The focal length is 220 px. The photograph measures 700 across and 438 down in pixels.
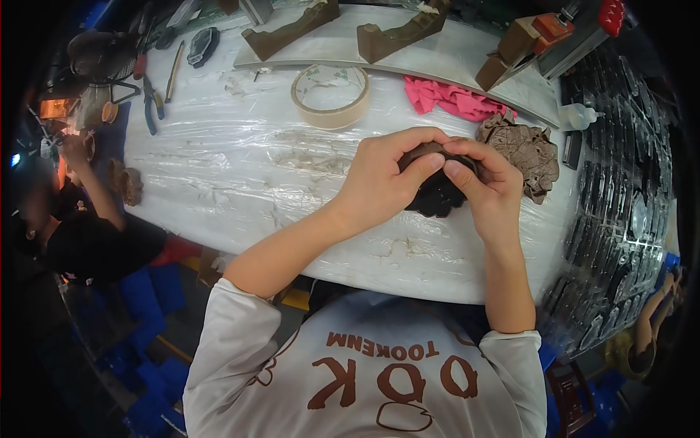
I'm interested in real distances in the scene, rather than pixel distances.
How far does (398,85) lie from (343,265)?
24.5 centimetres

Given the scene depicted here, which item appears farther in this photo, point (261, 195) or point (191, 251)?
point (191, 251)

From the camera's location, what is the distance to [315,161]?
271 mm

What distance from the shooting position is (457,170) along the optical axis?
190mm

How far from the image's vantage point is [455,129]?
0.241 meters

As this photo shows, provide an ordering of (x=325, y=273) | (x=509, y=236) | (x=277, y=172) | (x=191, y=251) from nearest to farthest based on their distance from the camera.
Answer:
(x=509, y=236) → (x=277, y=172) → (x=325, y=273) → (x=191, y=251)

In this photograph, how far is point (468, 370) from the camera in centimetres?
21.9

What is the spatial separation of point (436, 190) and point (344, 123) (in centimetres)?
12.2

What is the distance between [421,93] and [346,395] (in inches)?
13.80

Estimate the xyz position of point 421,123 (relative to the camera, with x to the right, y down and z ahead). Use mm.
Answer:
(80, -111, 243)

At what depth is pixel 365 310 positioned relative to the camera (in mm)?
352

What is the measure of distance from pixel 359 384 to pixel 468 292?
204 millimetres

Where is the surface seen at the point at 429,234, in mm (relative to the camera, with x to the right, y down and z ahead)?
(97, 23, 275)

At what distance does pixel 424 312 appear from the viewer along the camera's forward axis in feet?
1.131

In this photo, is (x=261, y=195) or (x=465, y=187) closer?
(x=465, y=187)

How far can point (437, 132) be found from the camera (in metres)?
0.185

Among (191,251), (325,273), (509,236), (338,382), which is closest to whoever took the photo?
(509,236)

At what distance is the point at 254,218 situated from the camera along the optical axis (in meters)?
0.296

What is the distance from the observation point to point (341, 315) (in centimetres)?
32.6

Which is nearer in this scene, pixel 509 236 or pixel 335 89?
pixel 509 236

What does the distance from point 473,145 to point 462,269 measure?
182 millimetres

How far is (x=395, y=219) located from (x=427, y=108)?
0.462ft

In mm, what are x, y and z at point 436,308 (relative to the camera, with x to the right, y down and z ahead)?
(145, 162, 350)
